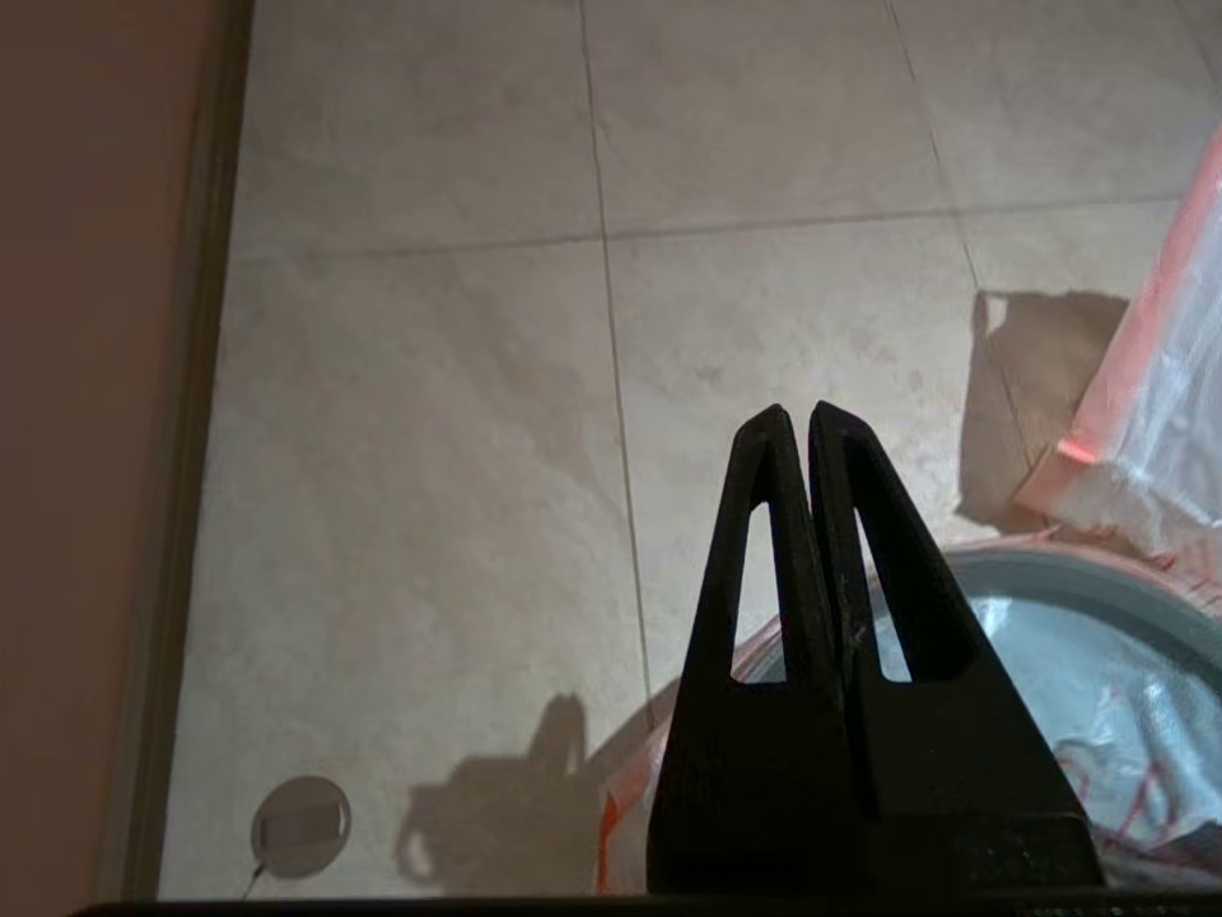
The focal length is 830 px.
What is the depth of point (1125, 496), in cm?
47.9
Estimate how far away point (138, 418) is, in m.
0.545
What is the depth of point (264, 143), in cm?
73.1
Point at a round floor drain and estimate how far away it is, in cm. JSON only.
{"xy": [304, 819], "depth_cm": 52.4}
